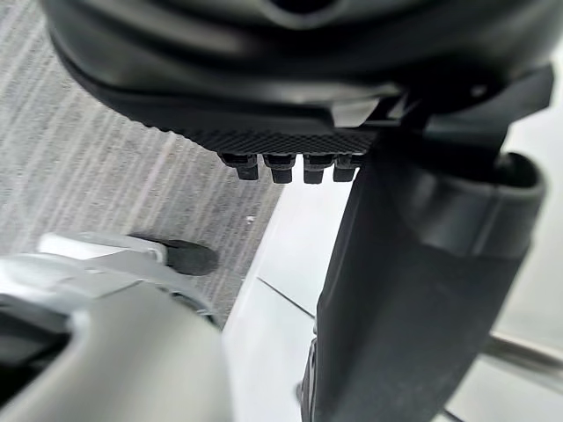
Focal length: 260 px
**Estimate the real-world distance between point <223, 147> and point <47, 111>. Tell me briefly.**
approx 0.675 m

**Point <356, 156> is how far from the camera? Tell me briefly.**
Depth: 0.091 m.

**Between point <30, 39> and point <356, 156>, what's the distance? Answer in a sentence.**
I'd say 0.775 m.

